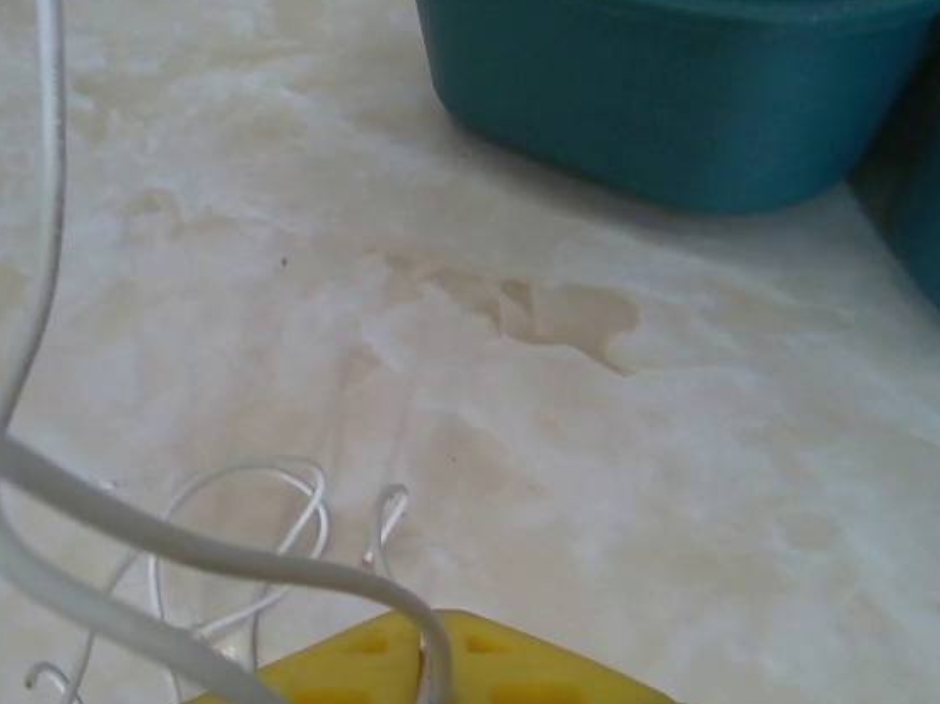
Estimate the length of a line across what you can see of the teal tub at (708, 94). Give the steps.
Physical size ≈ 12.7 cm
Edge pixels: (440, 94), (896, 94)
Size in the image = 896 − 440 = 456 px
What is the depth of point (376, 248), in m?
0.208
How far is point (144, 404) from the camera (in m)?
0.182
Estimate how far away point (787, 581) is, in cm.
13.9
